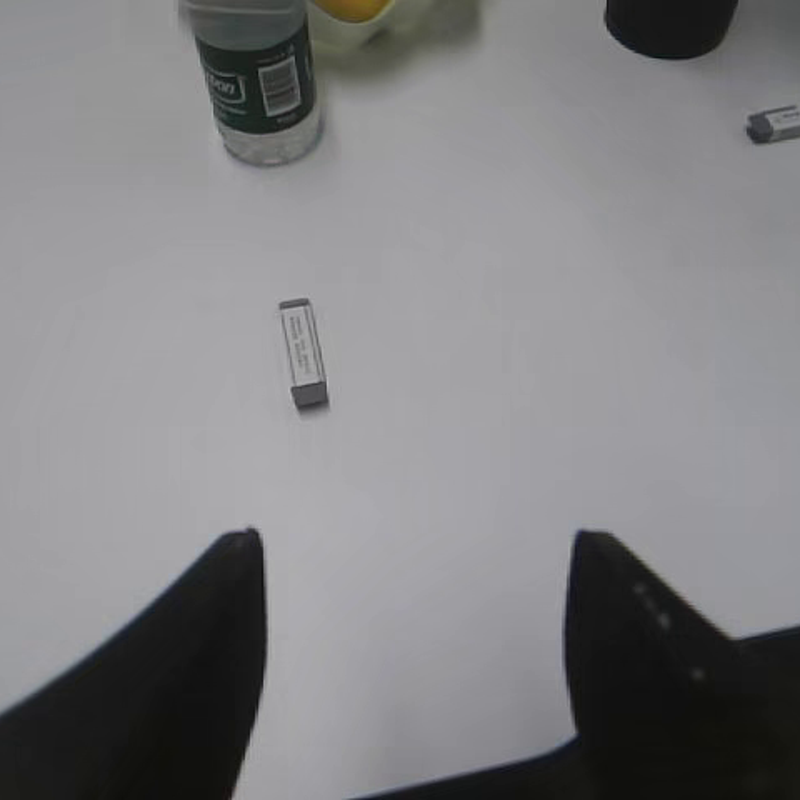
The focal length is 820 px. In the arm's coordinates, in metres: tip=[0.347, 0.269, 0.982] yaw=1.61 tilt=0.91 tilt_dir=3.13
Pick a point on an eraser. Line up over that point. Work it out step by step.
Eraser: pixel (297, 312)
Spot straight below the gripper: (368, 761)
Gap right in the image ~ -0.040 m
Gap up in the image ~ 0.195 m
Image right, in the arm's axes = (cos(yaw), sin(yaw)) = (cos(1.61), sin(1.61)) = (-0.039, 0.999)
Image up, in the arm's axes = (-sin(yaw), cos(yaw)) = (-0.999, -0.039)
Move = gap right * image right + gap up * image up = -0.040 * (-0.039, 0.999) + 0.195 * (-0.999, -0.039) = (-0.193, -0.048) m
Target = tip + move = (0.347, 0.269) + (-0.193, -0.048) = (0.154, 0.221) m
Length of the move = sqrt((-0.193)**2 + (-0.048)**2) = 0.199 m
Already lined up (within 0.02 m)? 0.199 >= 0.02, so no
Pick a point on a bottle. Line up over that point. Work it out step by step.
Bottle: pixel (255, 54)
Spot straight below the gripper: (368, 761)
Gap right in the image ~ -0.065 m
Gap up in the image ~ 0.300 m
Image right, in the arm's axes = (cos(yaw), sin(yaw)) = (cos(1.61), sin(1.61)) = (-0.039, 0.999)
Image up, in the arm's axes = (-sin(yaw), cos(yaw)) = (-0.999, -0.039)
Move = gap right * image right + gap up * image up = -0.065 * (-0.039, 0.999) + 0.300 * (-0.999, -0.039) = (-0.297, -0.077) m
Target = tip + move = (0.347, 0.269) + (-0.297, -0.077) = (0.050, 0.192) m
Length of the move = sqrt((-0.297)**2 + (-0.077)**2) = 0.307 m
Already lined up (within 0.02 m)? 0.307 >= 0.02, so no
